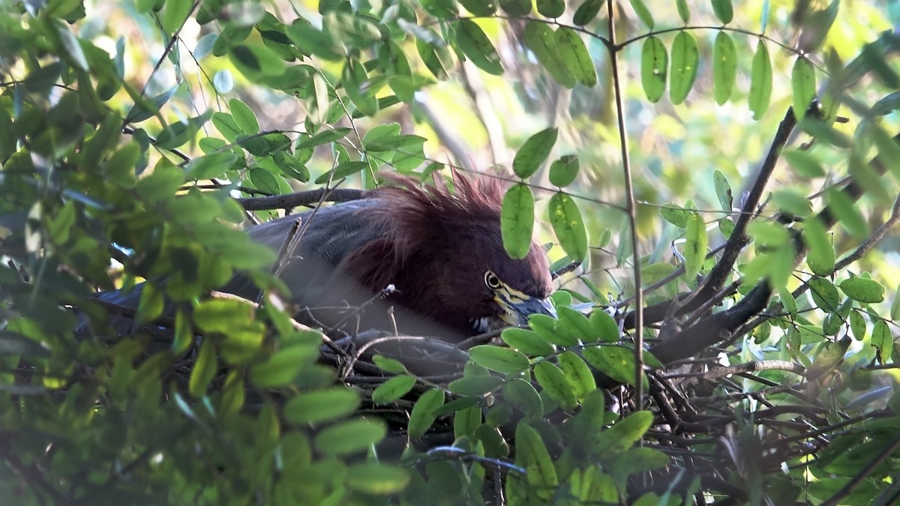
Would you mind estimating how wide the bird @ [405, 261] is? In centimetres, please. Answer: Roughly 13.9 cm.
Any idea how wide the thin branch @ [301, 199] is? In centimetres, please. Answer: Roughly 1.0 cm.
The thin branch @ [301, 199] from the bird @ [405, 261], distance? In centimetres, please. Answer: Roughly 16.6 cm.
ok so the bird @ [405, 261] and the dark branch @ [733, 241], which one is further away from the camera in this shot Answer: The bird.
